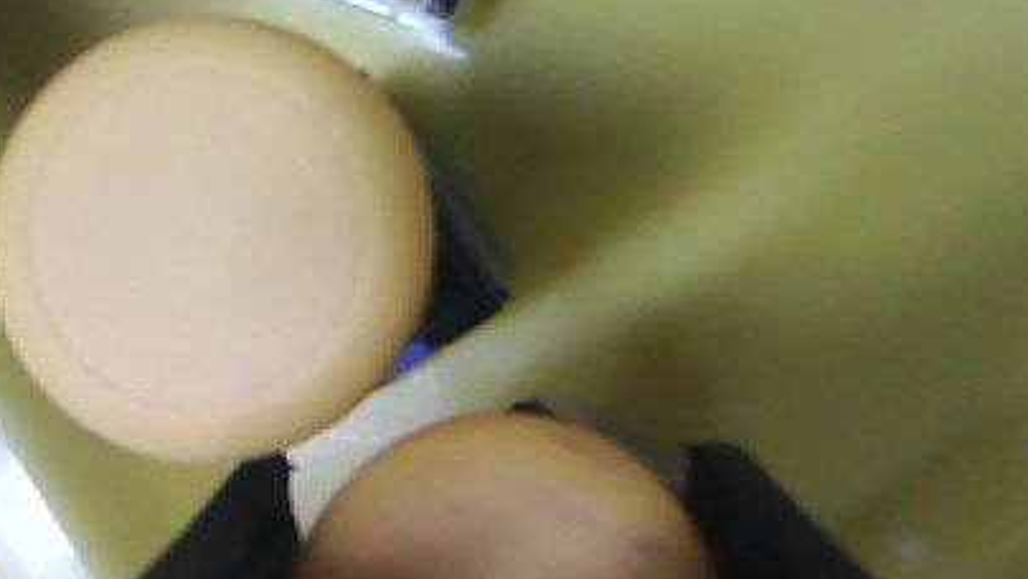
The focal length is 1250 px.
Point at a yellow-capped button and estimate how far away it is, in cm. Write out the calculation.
Location: (209, 222)
Edge pixels: (210, 19), (210, 458)
Span in the image = 458 - 19 = 439 px
Actual span ≈ 3.8 cm
Depth = focal length * actual span / span in the image = 1250 * 3.8 / 439 = 10.8 cm
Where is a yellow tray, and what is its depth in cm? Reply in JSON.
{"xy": [864, 110], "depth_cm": 17.8}
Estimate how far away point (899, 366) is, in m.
0.176
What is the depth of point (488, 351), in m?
0.181
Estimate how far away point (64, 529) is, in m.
0.157
